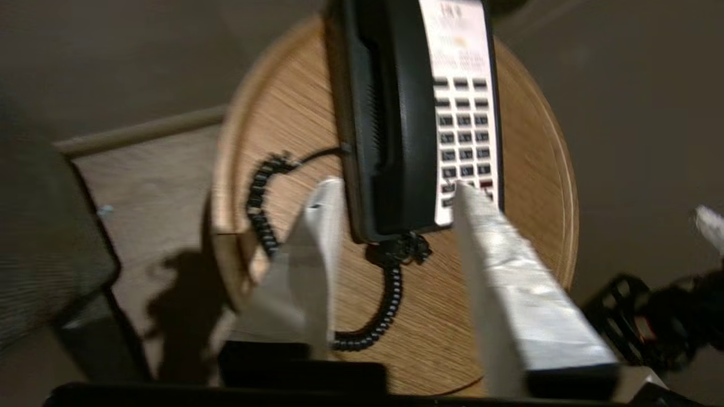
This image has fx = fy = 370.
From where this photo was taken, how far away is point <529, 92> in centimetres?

42.7cm.

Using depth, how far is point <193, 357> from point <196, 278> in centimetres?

18.5cm.

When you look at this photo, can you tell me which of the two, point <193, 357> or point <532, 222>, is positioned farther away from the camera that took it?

Point <193, 357>.

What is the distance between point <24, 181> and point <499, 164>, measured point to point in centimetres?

50.4cm.

